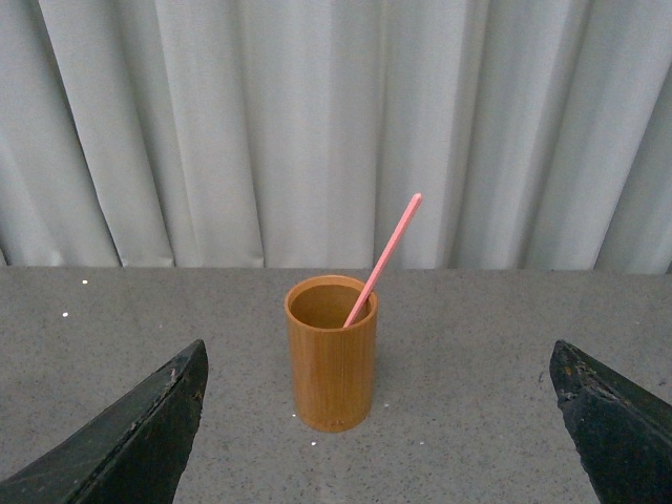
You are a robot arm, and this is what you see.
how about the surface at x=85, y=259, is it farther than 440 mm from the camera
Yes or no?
Yes

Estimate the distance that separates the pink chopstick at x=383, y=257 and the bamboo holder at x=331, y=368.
Around 106 mm

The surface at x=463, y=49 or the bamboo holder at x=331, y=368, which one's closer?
The bamboo holder at x=331, y=368

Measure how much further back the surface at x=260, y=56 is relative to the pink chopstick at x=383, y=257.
Around 154 mm

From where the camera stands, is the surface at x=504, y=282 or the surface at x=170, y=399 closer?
The surface at x=170, y=399

